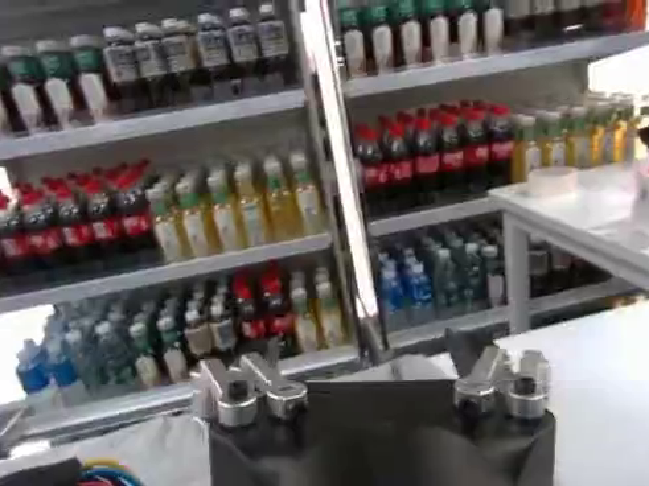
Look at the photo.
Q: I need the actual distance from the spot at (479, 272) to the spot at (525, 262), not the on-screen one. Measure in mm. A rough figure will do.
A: About 213 mm
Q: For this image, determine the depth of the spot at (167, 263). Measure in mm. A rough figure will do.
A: About 1143 mm
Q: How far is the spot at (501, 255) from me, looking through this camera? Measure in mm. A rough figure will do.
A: About 1216 mm
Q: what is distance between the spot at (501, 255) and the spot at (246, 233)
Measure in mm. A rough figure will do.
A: About 712 mm
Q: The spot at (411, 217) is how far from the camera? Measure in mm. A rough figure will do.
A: About 1136 mm
